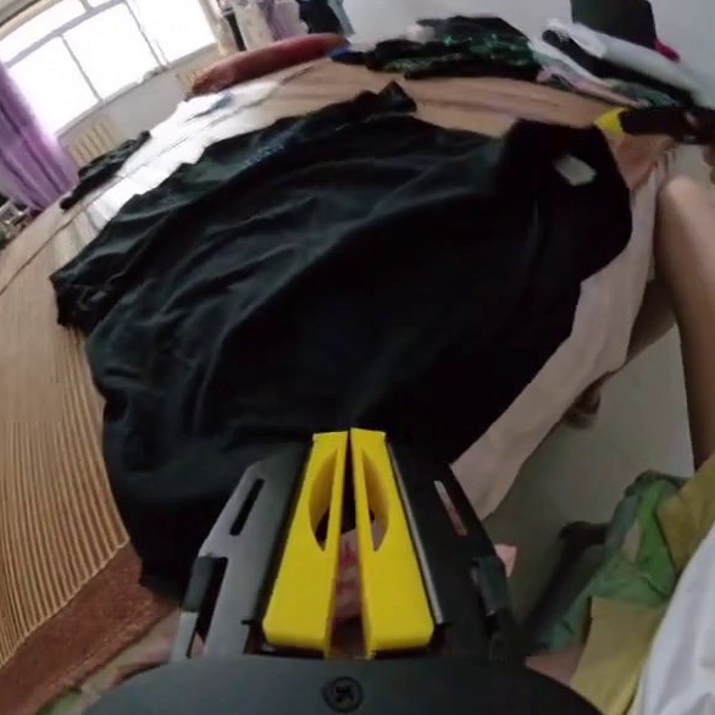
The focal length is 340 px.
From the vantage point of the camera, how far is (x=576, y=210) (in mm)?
303

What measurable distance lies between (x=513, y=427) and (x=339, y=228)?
0.801 ft

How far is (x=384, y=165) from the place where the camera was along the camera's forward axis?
1.365 feet

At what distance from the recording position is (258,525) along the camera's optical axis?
0.250 feet

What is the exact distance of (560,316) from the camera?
27.4 centimetres

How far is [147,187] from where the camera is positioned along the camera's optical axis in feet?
2.174

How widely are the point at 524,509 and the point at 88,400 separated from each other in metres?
0.835

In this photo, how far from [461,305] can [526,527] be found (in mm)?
651

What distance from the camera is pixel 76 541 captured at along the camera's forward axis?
19.6cm

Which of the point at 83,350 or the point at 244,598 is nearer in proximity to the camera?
the point at 244,598

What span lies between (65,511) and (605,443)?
105.7 cm

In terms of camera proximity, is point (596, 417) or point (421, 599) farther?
point (596, 417)

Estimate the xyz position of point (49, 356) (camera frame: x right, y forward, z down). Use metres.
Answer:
(-0.435, 0.374, -0.026)

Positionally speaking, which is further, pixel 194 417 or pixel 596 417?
pixel 596 417

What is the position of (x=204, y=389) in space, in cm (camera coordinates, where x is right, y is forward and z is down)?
(-11.8, 25.1, 2.1)

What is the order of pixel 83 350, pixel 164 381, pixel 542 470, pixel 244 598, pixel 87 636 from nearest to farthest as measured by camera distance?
pixel 244 598, pixel 87 636, pixel 164 381, pixel 83 350, pixel 542 470

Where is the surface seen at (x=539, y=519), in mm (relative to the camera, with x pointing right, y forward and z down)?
(426, 664, 347)

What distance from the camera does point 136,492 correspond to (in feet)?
0.662

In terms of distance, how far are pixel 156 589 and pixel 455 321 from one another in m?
0.281

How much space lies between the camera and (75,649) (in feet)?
0.445

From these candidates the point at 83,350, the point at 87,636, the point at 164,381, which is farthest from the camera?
the point at 83,350

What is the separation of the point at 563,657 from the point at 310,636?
28.7cm

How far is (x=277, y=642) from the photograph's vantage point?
0.050 m
